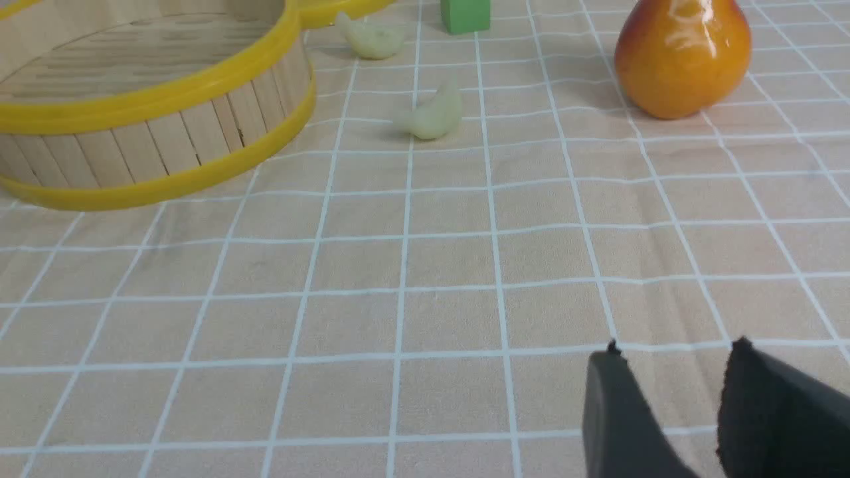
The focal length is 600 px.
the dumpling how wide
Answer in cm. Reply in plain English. Edge to edge, the dumpling spans 2.9 cm.
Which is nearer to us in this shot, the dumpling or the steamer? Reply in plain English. Looking at the dumpling and the steamer, the camera sits closer to the steamer.
